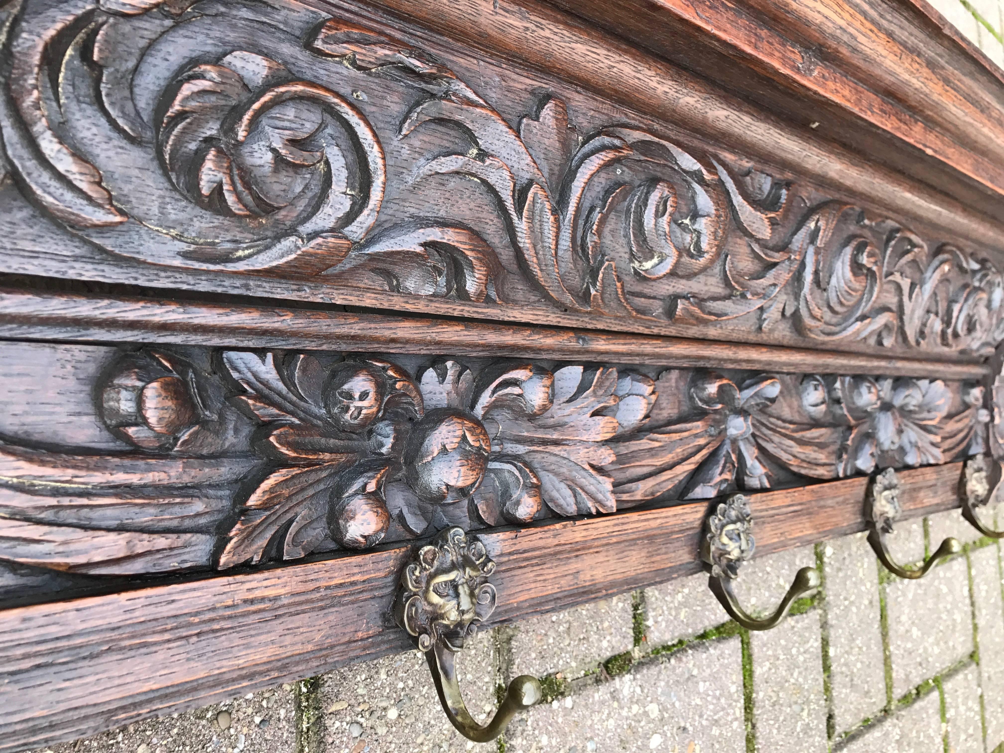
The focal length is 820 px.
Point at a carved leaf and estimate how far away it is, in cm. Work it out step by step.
Position in the image: (426, 263)
Endpoints: (327, 269), (500, 267)
Apparent size = sqrt((500 - 327)^2 + (269 - 267)^2) = 173 px
True size ≈ 7.4 cm
Depth = focal length * true size / apparent size = 820 * 7.4 / 173 = 35.1 cm
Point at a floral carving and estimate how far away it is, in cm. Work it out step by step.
Position in the image: (320, 450)
Endpoints: (288, 556), (348, 361)
Apparent size = sqrt((348 - 288)^2 + (556 - 361)^2) = 204 px
True size ≈ 8.3 cm
Depth = focal length * true size / apparent size = 820 * 8.3 / 204 = 33.4 cm
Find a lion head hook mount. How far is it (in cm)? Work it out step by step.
Position in the image: (454, 618)
Endpoints: (432, 542), (490, 739)
Apparent size = sqrt((490 - 432)^2 + (739 - 542)^2) = 205 px
True size ≈ 8.8 cm
Depth = focal length * true size / apparent size = 820 * 8.8 / 205 = 35.2 cm
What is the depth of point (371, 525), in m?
0.340
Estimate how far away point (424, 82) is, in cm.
34.4
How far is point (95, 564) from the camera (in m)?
0.287
